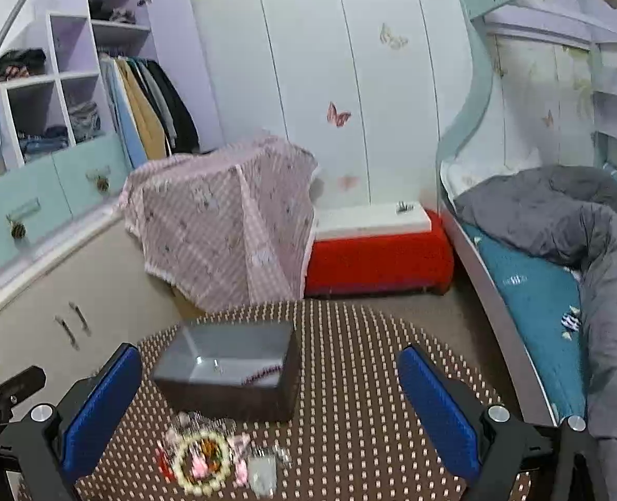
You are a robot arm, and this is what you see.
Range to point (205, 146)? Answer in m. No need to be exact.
About 1.5 m.
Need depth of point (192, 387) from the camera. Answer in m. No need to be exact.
About 0.3 m.
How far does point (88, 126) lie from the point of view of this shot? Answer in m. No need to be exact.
About 1.0 m.
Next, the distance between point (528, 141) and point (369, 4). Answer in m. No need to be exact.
About 1.1 m.
